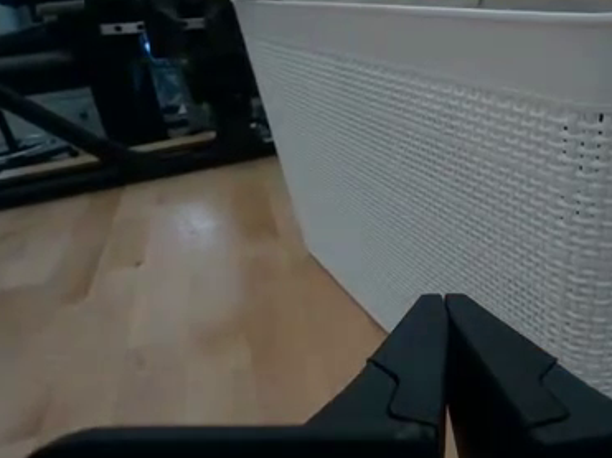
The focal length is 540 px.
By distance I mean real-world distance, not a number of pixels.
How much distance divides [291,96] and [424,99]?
160 millimetres

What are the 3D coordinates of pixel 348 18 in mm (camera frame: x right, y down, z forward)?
(19, -93, 235)

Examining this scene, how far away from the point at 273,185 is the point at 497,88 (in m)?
0.507

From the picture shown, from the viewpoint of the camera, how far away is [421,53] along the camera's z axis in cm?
19.5

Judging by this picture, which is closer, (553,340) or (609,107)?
(609,107)

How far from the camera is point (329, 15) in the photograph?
25.2 centimetres

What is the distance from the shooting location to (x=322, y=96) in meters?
0.304

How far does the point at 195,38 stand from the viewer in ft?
1.780

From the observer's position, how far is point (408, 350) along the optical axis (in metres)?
0.077

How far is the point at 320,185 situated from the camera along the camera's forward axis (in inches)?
14.70

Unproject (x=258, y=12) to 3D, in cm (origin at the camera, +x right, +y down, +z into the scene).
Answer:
(-2.9, -13.6, 34.3)

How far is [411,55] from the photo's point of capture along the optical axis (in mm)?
201

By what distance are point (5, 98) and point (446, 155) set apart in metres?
0.631

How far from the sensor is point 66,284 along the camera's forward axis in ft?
1.716

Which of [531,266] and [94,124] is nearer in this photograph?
[531,266]

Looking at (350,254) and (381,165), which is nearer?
(381,165)

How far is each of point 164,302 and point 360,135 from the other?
26.1 cm
